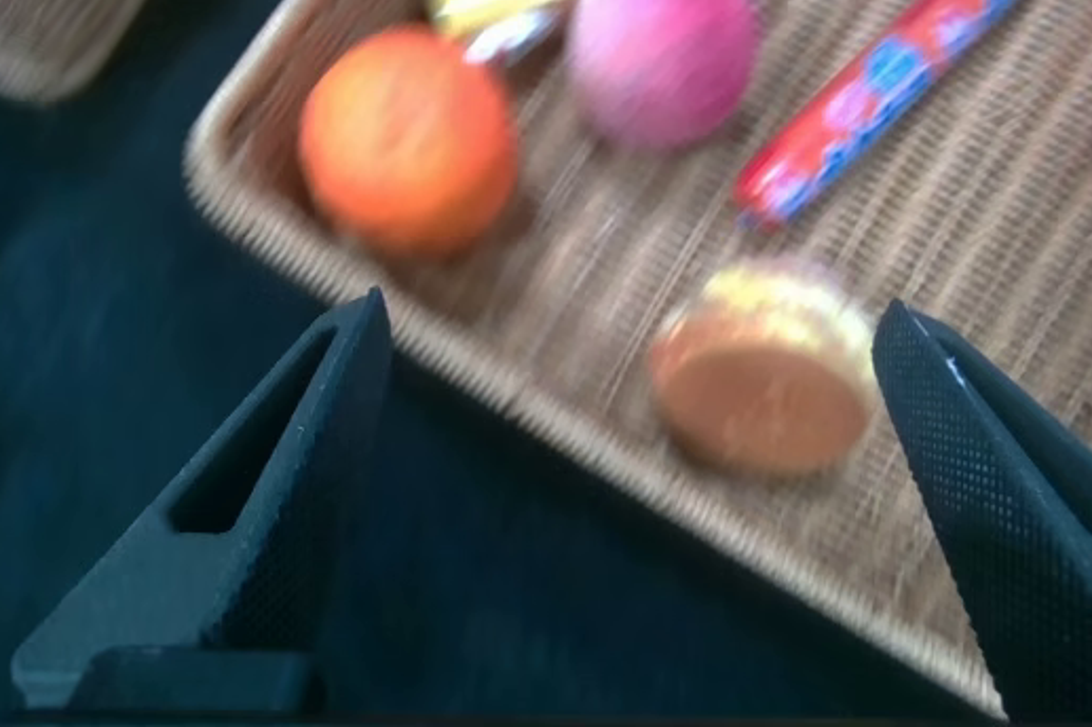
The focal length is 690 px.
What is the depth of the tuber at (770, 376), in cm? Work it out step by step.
Physical span ≈ 7.5 cm
Edge pixels: (694, 300), (849, 456)
Span in pixels = √((849 − 694)² + (456 − 300)²) = 220 px
Distance from the camera = focal length × physical span ÷ span in pixels = 690 × 7.5 ÷ 220 = 23.5 cm
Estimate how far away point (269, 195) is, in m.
0.23
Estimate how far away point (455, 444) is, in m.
0.28
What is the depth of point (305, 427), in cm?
9.6
